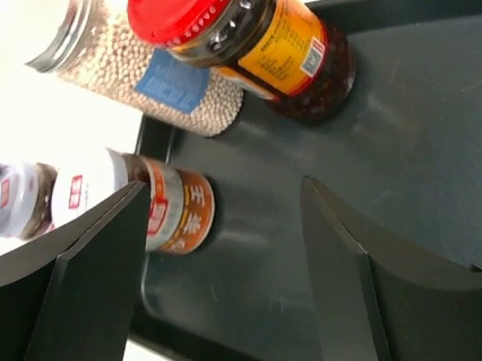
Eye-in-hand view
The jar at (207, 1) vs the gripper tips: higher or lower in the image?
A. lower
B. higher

B

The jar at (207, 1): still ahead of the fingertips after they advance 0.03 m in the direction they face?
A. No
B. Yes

B

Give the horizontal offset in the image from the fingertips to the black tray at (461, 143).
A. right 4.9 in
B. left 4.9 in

A

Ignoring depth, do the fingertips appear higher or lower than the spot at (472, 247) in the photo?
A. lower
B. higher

B

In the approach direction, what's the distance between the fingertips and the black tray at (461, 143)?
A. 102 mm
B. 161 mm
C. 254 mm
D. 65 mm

D

